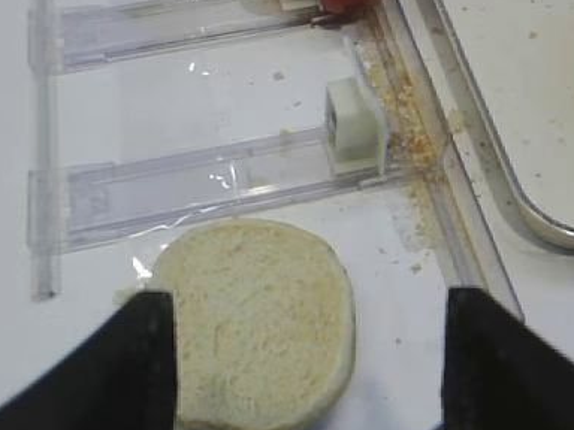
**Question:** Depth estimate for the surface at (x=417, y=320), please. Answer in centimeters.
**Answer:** Around 29.1 cm.

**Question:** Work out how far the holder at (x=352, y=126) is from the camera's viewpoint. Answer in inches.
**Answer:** 11.6 in or so.

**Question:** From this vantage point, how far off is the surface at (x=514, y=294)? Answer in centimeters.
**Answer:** About 29.3 cm.

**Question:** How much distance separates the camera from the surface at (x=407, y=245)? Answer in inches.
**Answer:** The camera is 12.1 in from the surface at (x=407, y=245).

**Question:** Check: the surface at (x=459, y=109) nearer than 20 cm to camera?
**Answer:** no

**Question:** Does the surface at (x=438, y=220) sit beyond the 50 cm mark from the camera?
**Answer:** no

